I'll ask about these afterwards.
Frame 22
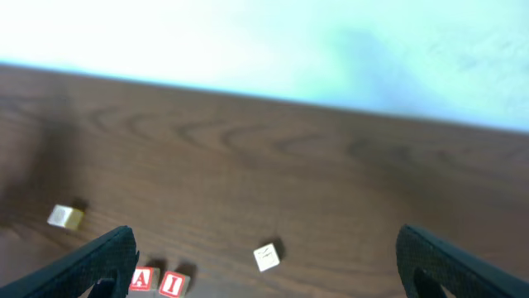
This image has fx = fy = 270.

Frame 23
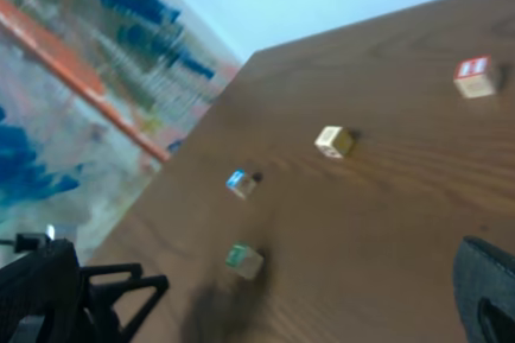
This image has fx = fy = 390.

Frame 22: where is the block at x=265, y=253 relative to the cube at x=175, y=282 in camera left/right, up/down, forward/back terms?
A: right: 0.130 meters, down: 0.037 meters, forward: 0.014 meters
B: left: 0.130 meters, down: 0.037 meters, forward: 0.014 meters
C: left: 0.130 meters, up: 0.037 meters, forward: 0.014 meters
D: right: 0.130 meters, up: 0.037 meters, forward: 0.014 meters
D

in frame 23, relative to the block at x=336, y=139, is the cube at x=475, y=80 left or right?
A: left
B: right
B

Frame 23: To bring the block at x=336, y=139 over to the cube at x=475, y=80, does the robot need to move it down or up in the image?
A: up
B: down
A

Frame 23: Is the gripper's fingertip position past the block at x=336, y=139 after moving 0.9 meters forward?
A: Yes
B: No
A

